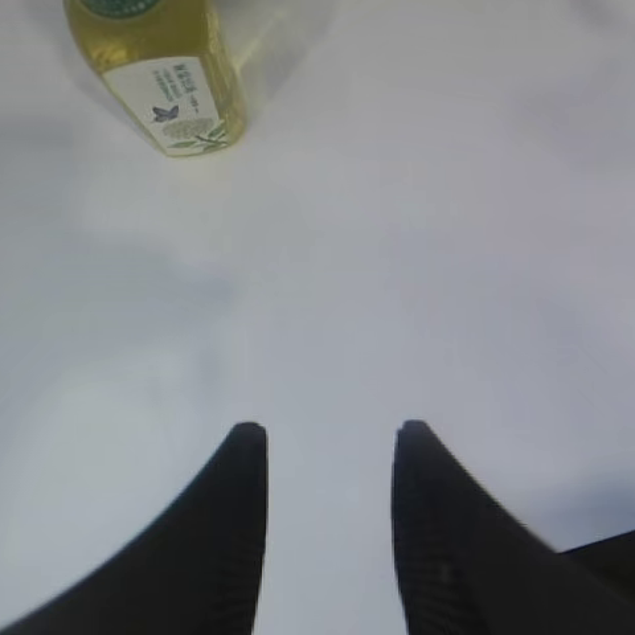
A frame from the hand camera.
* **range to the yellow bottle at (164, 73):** 30.0 centimetres.
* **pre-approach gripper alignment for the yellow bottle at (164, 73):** Left 7.4 centimetres, then up 6.1 centimetres.
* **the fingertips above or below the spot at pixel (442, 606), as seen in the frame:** Above.
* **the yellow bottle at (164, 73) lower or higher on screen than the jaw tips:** Higher.
